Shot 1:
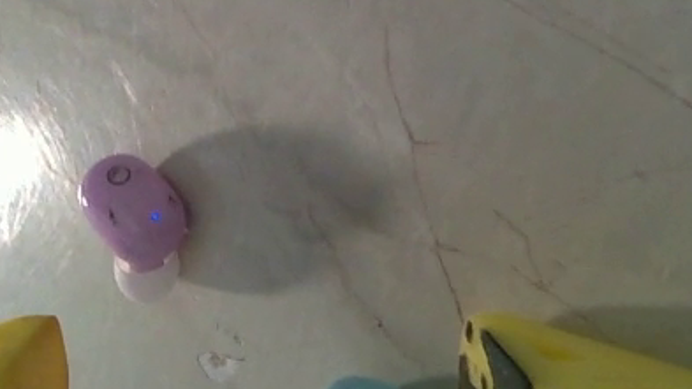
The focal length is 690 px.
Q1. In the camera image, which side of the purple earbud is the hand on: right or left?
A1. right

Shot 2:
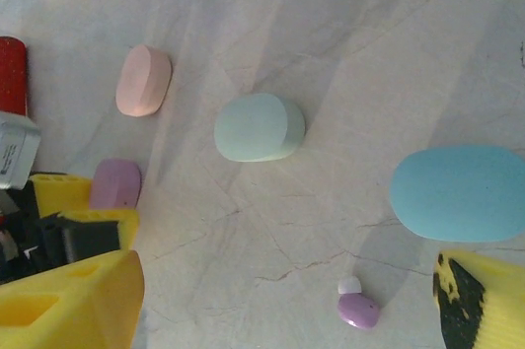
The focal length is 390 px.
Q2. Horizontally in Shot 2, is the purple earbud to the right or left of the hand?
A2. right

